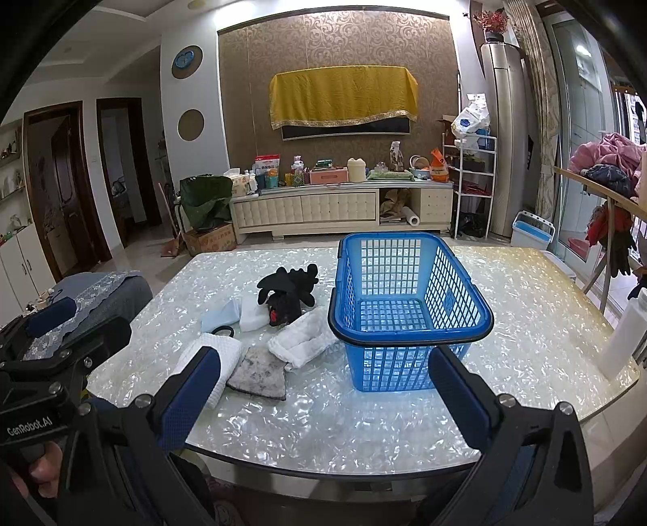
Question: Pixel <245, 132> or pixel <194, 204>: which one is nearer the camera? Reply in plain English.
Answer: The nearer one is pixel <194, 204>.

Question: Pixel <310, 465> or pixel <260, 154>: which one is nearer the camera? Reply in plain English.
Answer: The nearer one is pixel <310, 465>.

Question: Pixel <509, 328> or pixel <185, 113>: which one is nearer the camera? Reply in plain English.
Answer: The nearer one is pixel <509, 328>.

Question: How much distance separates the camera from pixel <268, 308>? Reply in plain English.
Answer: About 0.45 meters.

